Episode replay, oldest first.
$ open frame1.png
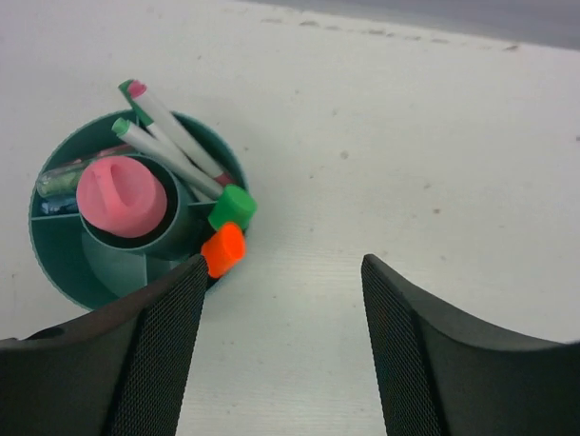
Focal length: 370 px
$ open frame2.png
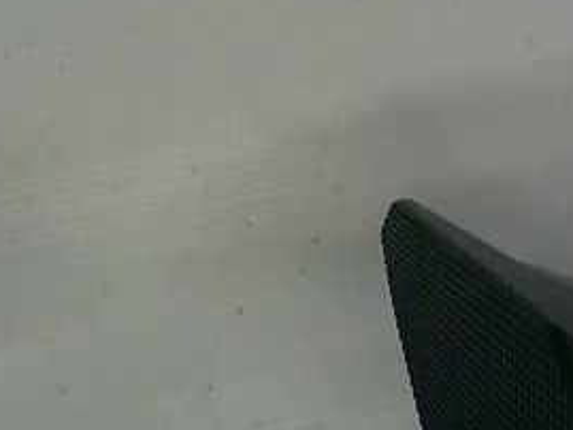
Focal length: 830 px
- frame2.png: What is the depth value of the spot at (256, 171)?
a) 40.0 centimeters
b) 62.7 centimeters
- a)
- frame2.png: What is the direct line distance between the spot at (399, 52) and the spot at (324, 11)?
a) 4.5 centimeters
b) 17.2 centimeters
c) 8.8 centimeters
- a)
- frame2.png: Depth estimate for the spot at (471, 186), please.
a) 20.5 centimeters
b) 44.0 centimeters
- b)
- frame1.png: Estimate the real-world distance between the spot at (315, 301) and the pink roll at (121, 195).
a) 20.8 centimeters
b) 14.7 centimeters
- a)
